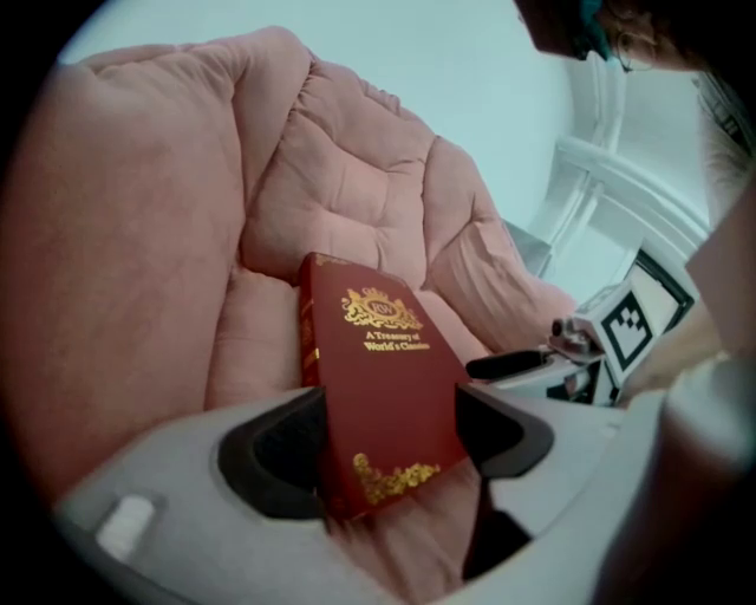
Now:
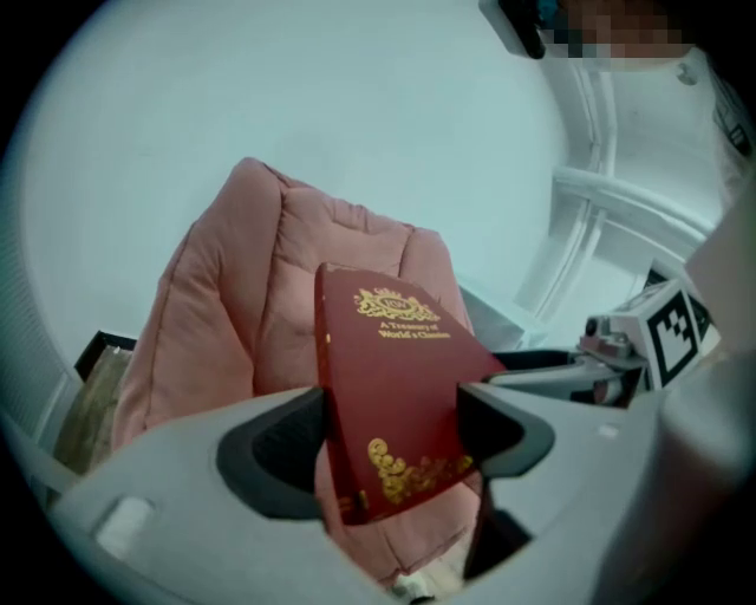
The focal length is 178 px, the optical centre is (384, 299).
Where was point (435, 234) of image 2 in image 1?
[459, 146]
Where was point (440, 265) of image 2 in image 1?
[469, 168]
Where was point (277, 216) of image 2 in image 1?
[305, 74]
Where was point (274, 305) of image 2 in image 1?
[287, 154]
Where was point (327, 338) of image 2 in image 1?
moved
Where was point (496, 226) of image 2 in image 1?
[502, 174]
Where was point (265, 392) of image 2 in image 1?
[257, 266]
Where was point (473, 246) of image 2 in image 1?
hidden
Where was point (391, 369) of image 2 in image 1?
moved
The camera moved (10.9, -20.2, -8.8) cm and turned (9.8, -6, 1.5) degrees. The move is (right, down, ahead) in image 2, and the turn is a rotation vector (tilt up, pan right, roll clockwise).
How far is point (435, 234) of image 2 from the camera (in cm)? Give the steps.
Same point in image 1: (459, 146)
Lens distortion: too large to triangulate
Estimated depth ≈ 60.2 cm
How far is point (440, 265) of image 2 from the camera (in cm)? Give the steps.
Same point in image 1: (469, 168)
Lens distortion: too large to triangulate
Estimated depth ≈ 53.6 cm
